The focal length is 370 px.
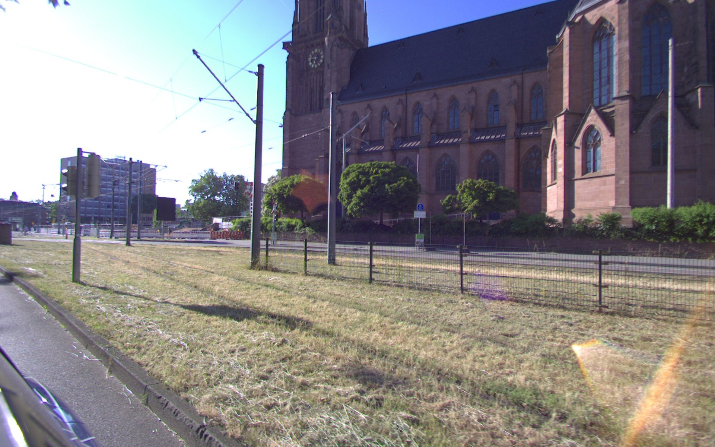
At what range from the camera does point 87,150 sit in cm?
951

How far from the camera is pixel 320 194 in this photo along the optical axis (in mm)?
42288

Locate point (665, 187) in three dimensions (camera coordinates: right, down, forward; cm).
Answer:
(2294, -246, 2719)

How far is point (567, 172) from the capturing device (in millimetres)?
32360

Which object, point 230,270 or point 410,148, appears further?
point 410,148

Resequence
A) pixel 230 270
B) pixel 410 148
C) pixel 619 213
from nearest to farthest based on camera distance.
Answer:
pixel 230 270, pixel 619 213, pixel 410 148

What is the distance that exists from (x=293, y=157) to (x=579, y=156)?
4370 centimetres

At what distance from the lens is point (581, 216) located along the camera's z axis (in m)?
26.4

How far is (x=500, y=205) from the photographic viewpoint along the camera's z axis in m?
28.7

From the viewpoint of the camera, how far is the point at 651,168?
1088 inches

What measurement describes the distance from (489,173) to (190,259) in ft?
120

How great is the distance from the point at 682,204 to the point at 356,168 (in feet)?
84.4

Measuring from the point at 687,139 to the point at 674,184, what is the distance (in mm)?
3189

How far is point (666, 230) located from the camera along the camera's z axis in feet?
73.8

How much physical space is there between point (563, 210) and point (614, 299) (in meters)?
27.1

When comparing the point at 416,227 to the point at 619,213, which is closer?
the point at 619,213

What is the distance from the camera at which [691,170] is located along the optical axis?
87.0 feet

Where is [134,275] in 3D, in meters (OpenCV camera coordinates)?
(-6.20, 1.48, 10.60)

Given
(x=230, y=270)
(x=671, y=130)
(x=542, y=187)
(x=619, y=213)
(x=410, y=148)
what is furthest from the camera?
(x=410, y=148)

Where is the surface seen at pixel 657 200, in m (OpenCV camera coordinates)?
(22.53, -1.58, 27.39)

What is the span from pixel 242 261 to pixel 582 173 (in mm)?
29151

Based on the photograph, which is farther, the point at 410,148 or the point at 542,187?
the point at 410,148

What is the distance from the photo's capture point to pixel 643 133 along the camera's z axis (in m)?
27.9
